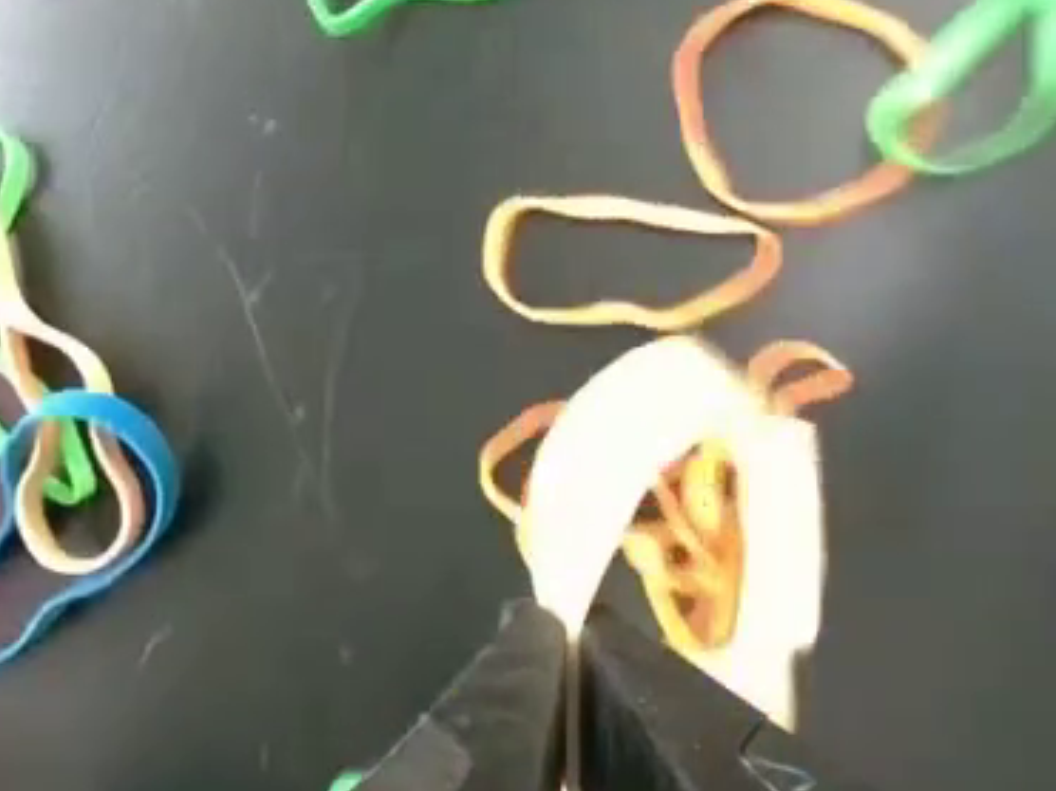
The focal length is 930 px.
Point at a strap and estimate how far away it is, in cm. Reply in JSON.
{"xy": [1048, 7], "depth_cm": 21.1}
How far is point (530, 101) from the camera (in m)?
0.25
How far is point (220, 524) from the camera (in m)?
0.29
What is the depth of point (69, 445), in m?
0.28
